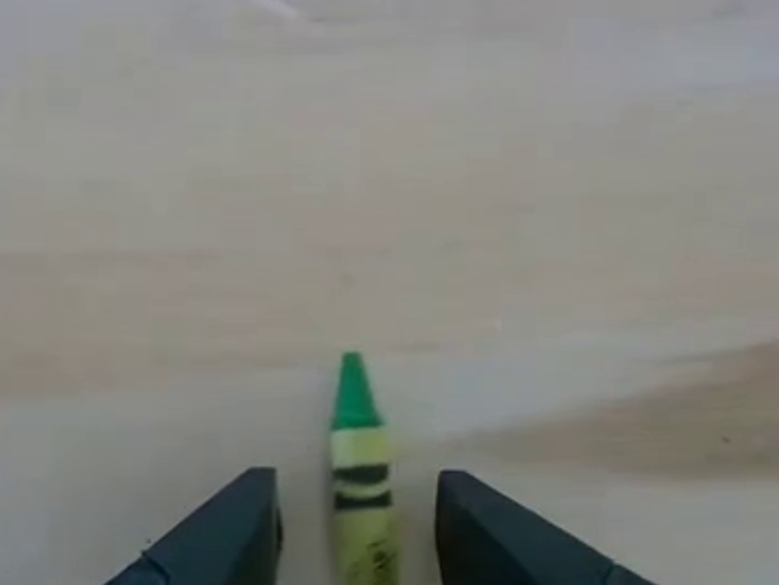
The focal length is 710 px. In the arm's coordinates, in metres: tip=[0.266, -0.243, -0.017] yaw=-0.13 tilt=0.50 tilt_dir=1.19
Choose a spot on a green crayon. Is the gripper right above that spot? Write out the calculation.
Green crayon: at (362, 533)
Spot straight below the gripper: (361, 506)
Offset right in the picture: about -0.003 m
Offset up in the picture: about -0.003 m
Picture right, in the arm's axes = (cos(yaw), sin(yaw)) = (cos(-0.13), sin(-0.13)) = (0.992, -0.130)
Picture up, in the arm's axes = (-sin(yaw), cos(yaw)) = (0.130, 0.992)
Move = offset right * picture right + offset up * picture up = -0.003 * (0.992, -0.130) + (-0.003) * (0.130, 0.992) = (-0.003, -0.003) m
Target = tip + move = (0.266, -0.243) + (-0.003, -0.003) = (0.263, -0.246) m
Distance to move = sqrt((-0.003)^2 + (-0.003)^2) = 0.004 m
Lined up (within 0.02 m)? 0.004 < 0.02, so yes
